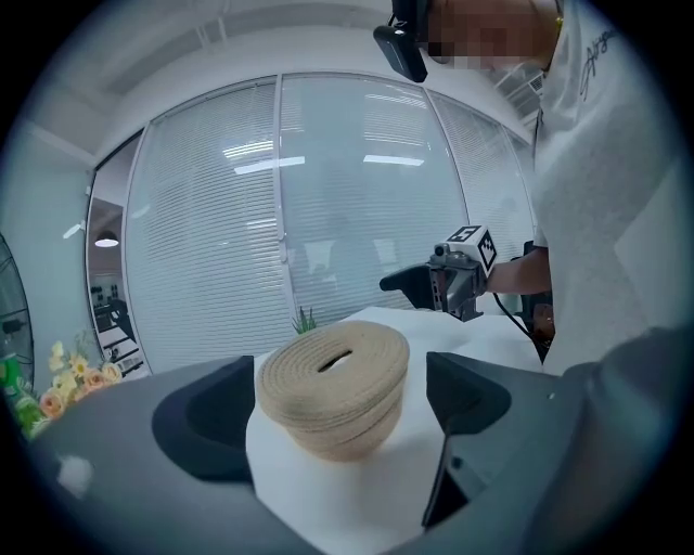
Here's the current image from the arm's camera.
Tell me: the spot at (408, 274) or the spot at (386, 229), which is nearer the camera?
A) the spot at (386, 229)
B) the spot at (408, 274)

B

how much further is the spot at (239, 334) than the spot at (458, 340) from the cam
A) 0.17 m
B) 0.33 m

B

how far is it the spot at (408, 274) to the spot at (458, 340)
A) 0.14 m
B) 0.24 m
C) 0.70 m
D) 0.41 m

B

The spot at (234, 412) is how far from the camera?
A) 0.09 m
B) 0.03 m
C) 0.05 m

C

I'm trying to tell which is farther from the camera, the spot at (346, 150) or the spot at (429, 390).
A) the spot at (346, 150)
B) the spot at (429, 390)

A

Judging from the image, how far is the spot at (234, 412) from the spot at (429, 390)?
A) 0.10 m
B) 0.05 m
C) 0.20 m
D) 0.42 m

A

